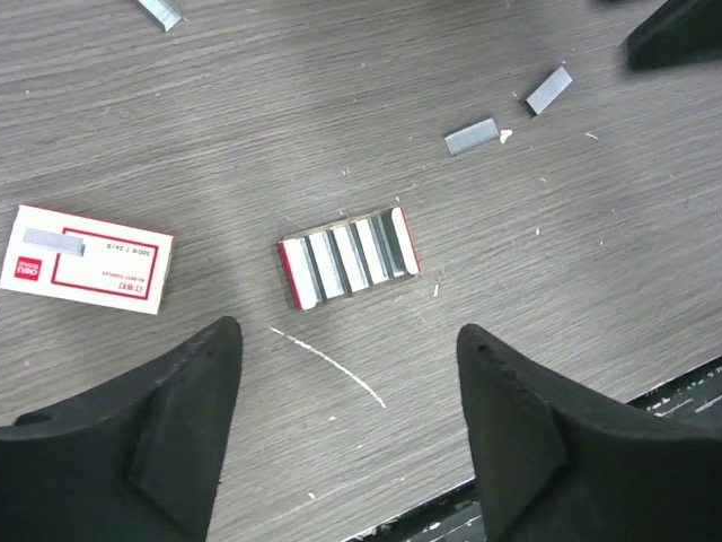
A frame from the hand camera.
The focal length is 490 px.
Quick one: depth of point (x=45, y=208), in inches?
Approximately 9.0 in.

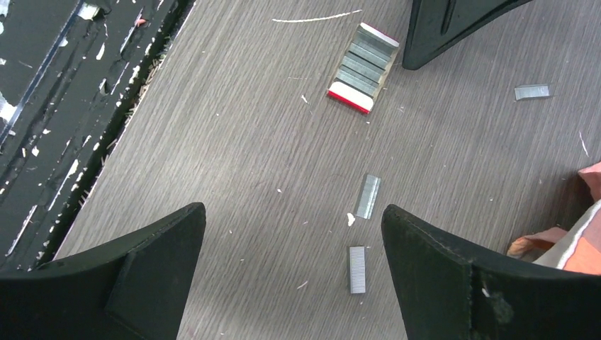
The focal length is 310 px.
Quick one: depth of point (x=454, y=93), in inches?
Approximately 10.9 in.

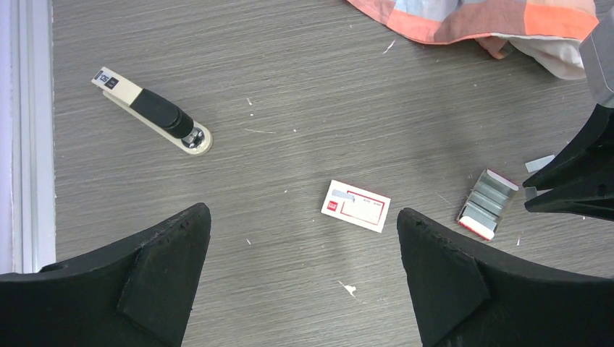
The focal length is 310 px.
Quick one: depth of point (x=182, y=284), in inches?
Approximately 4.5 in.

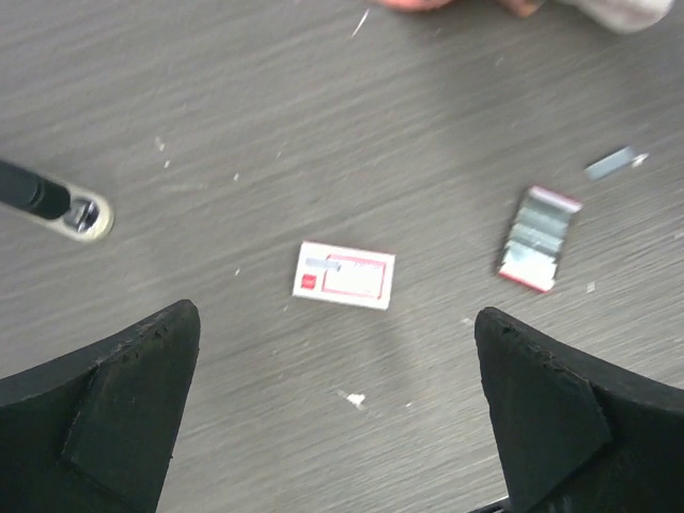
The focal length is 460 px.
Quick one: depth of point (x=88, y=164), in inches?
Approximately 14.1 in.

